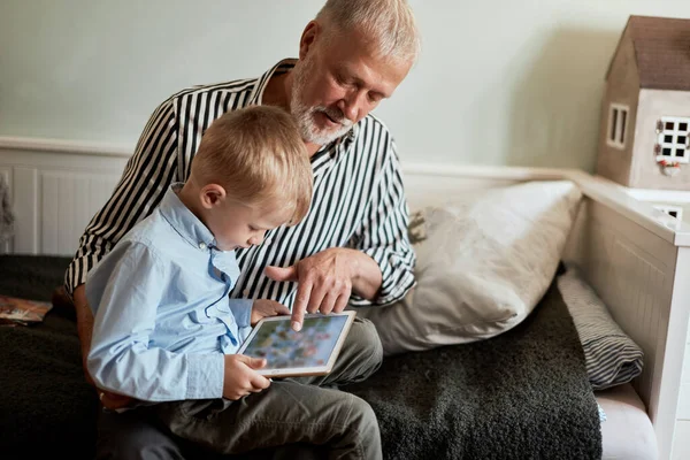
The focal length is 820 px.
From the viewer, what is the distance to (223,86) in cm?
170

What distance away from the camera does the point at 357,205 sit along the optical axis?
178 centimetres

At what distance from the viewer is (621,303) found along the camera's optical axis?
1.80m

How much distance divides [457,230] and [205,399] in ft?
2.79

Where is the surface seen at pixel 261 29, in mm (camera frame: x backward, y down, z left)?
(-2229, -543, 226)

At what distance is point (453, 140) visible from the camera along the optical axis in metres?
2.27

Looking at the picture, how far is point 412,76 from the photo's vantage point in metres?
2.23

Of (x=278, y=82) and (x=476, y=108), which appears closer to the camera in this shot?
(x=278, y=82)

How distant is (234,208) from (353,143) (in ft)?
1.74

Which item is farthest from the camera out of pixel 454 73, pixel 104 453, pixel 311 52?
pixel 454 73

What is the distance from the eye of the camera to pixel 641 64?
1.96 meters

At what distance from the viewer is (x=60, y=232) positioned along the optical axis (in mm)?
2334

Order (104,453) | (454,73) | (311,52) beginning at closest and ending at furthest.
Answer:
(104,453) → (311,52) → (454,73)

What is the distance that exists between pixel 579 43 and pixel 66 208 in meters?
1.48

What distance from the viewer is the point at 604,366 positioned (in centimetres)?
159

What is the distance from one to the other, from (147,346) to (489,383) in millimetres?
673

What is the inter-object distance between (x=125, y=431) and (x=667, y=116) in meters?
1.44

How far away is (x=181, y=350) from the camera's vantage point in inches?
51.4

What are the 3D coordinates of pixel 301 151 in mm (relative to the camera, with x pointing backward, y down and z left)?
(-1294, -124, 68)

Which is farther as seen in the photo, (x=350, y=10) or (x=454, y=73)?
(x=454, y=73)

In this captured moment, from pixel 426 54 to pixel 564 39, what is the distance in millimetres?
369

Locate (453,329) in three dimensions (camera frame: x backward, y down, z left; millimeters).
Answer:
(-1726, 209, -228)
